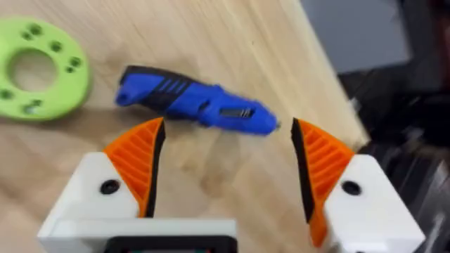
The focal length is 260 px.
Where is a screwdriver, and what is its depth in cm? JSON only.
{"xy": [193, 105], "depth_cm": 29.3}
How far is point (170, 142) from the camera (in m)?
0.32
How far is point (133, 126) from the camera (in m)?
0.30
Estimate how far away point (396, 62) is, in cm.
118.9
